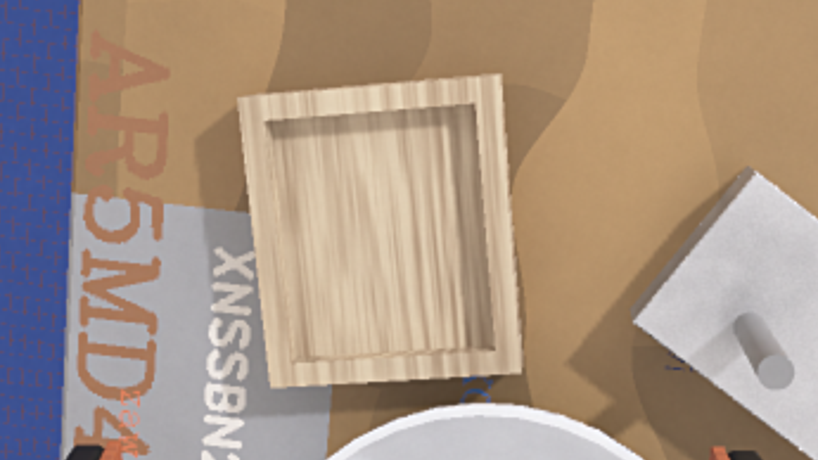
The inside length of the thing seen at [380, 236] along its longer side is 74mm.
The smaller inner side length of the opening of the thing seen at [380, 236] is 63mm.
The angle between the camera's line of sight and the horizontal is 79°.
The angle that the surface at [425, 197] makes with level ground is 0°.
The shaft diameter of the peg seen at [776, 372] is 9mm.
